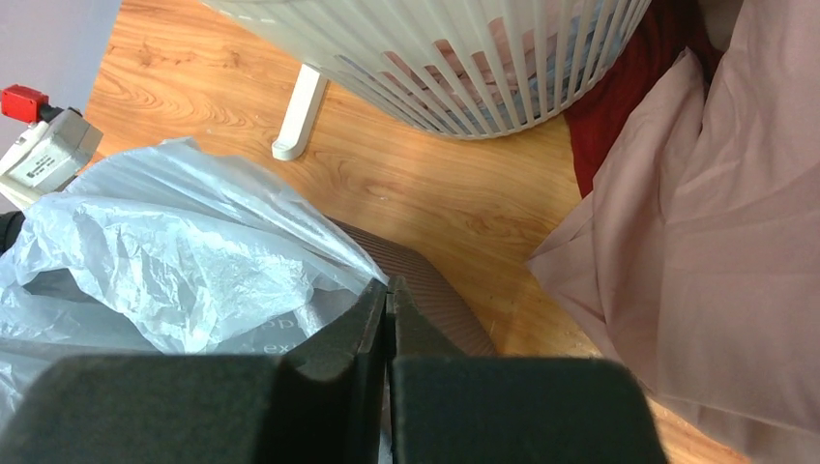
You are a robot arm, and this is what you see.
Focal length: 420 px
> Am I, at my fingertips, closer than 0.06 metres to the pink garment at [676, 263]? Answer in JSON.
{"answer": false}
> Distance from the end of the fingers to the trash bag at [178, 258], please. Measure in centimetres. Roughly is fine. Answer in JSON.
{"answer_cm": 8}
